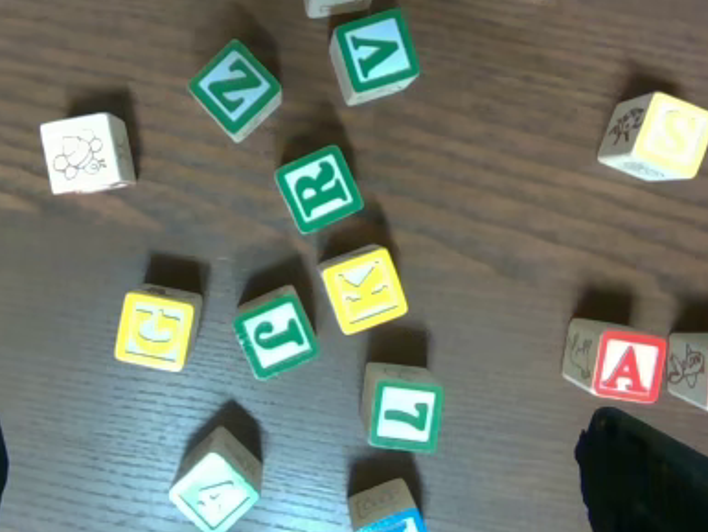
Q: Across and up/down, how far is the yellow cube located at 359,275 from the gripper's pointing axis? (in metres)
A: right 0.031 m / down 0.057 m
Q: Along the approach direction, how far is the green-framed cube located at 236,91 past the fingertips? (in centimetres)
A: 18.2 cm
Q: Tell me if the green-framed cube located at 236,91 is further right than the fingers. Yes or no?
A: no
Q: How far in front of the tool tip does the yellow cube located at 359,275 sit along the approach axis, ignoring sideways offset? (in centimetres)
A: 15.1 cm
